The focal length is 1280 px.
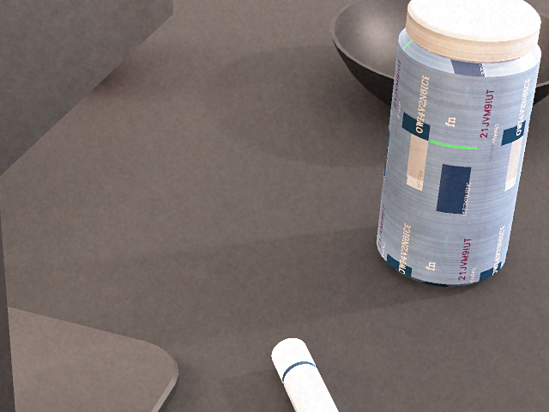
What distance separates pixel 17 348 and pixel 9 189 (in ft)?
0.559

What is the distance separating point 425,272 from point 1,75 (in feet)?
0.878

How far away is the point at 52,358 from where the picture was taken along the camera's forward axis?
630mm

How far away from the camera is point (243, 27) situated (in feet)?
3.295

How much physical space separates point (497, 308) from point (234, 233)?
0.160m

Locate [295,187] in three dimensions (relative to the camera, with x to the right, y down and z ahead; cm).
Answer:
(1.3, -1.2, 80.0)

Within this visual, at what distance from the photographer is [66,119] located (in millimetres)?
861

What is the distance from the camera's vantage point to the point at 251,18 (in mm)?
1021

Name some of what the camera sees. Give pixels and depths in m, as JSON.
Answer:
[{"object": "jar", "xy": [457, 137], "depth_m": 0.659}, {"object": "battery", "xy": [301, 378], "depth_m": 0.614}]

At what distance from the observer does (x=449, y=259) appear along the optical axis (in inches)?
27.51

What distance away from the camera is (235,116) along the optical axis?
2.879ft

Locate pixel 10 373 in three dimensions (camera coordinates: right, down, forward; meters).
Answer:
(-0.117, 0.074, 0.568)

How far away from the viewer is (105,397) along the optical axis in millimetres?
607

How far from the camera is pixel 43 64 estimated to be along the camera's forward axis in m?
0.595

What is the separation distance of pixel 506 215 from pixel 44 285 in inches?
10.09
